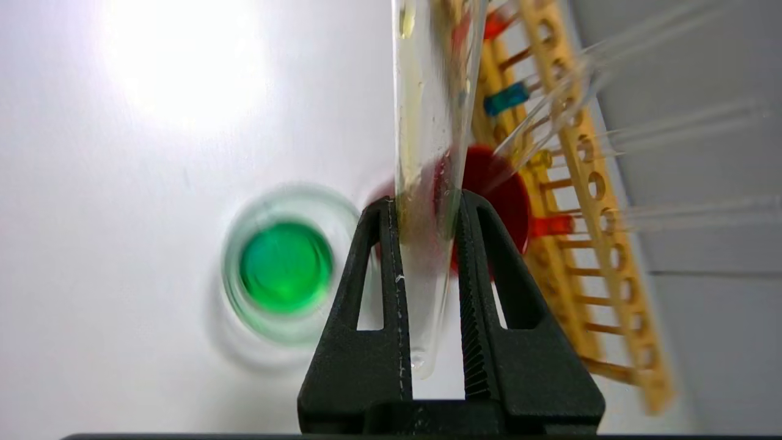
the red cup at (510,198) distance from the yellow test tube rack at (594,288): 0.246 metres
